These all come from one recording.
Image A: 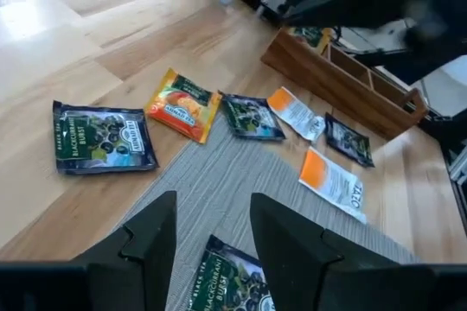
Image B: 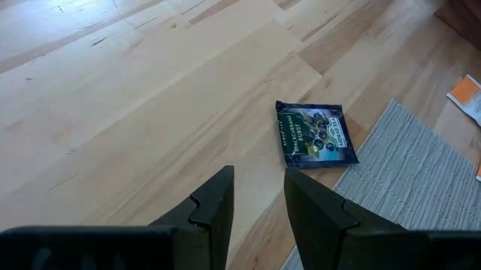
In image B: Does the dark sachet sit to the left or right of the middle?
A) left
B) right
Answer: B
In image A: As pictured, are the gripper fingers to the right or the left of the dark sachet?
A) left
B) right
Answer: B
